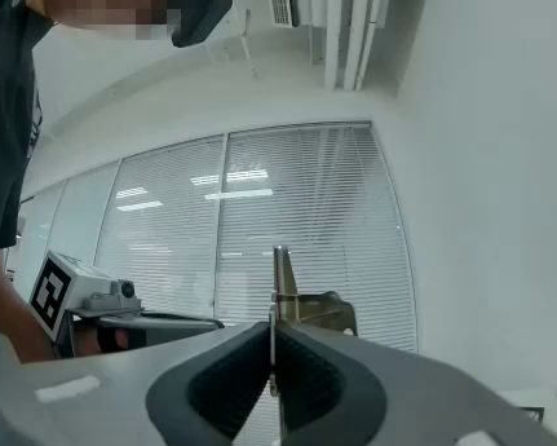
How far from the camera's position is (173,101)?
170.7 centimetres

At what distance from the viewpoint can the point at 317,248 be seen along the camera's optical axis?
1.050 metres

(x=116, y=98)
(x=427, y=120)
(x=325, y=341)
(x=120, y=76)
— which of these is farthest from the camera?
(x=116, y=98)

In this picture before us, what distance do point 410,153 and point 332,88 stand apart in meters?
0.832

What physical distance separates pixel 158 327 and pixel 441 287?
4.094ft

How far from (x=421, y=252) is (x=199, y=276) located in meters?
1.261

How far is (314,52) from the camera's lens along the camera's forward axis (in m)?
1.531

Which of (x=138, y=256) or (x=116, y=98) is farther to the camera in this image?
(x=116, y=98)

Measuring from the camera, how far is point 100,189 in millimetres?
1466

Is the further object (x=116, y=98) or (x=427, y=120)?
(x=116, y=98)

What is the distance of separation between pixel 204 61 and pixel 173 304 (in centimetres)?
255.9

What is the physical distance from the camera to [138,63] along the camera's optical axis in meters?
1.493

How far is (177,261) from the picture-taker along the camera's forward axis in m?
1.107

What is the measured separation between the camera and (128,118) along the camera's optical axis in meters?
1.780

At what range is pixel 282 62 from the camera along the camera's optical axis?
168.5 cm

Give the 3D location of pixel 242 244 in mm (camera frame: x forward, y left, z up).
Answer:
(1105, 208, -127)

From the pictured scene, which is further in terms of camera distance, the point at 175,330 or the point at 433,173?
the point at 433,173

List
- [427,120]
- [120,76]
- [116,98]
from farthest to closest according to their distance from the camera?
[116,98] → [120,76] → [427,120]

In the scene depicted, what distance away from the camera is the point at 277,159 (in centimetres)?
128.5

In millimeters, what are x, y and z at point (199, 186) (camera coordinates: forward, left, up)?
(1275, 542, 250)

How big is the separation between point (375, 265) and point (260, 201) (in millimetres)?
758

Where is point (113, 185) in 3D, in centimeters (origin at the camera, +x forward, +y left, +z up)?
(143.2, 149.7, 34.3)

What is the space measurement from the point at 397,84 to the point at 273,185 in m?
1.345
